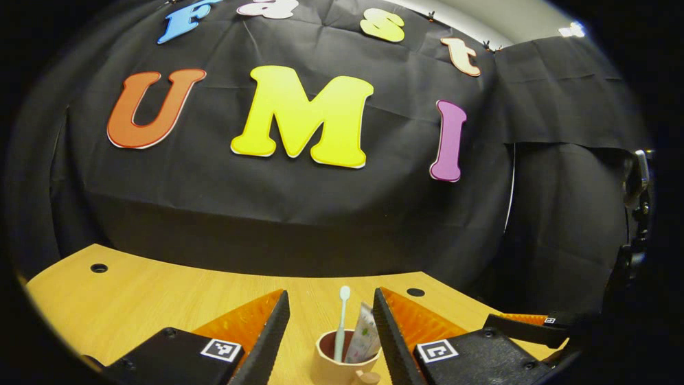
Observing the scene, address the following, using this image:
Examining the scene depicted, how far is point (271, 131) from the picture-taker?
475mm

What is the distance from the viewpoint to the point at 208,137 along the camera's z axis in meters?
0.42

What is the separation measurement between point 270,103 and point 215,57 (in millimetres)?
255

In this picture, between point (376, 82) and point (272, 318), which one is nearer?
point (272, 318)

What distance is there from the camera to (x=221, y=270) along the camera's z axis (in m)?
0.44

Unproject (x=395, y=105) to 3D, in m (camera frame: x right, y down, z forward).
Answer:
(0.153, -0.284, 0.572)

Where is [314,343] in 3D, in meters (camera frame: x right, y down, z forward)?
(-0.040, 0.262, 0.260)

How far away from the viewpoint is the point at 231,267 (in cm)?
45.0

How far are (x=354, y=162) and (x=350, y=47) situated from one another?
41.4 cm

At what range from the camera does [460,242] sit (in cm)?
66.3

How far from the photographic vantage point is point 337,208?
526 mm

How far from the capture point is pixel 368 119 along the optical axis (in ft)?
1.79

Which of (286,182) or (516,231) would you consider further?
(516,231)

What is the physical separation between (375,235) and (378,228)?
0.073ft

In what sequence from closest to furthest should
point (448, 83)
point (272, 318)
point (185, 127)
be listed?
point (272, 318)
point (185, 127)
point (448, 83)

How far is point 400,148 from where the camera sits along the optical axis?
1.913ft

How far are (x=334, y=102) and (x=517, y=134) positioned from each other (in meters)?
0.76
